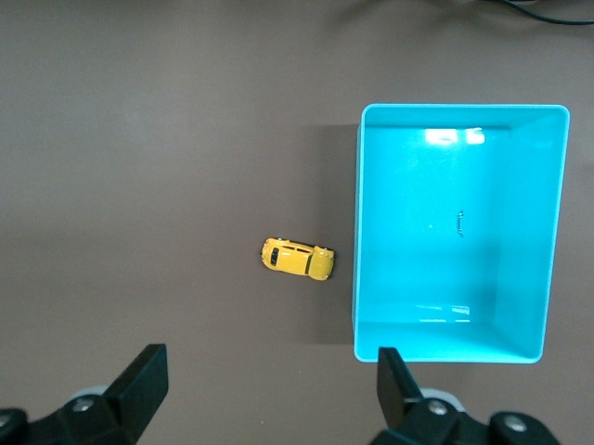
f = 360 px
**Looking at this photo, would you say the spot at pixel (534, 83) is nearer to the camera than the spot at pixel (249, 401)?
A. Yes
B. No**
A

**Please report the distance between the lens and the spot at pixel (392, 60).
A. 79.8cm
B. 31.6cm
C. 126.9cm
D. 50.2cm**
D

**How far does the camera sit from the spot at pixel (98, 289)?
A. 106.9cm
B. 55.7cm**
B

